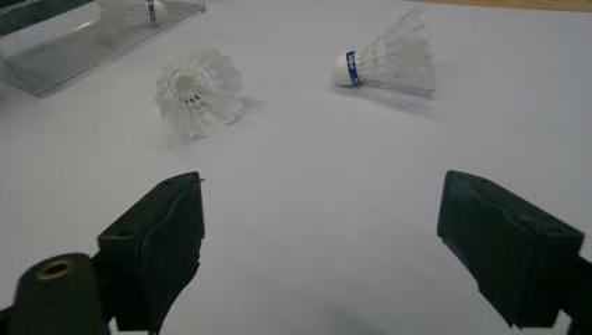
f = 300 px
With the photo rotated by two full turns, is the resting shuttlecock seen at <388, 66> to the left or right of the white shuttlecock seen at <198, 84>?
Right
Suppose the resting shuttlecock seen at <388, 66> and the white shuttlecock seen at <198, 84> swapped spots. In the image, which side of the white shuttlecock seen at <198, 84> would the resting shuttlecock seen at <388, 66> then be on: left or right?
Left
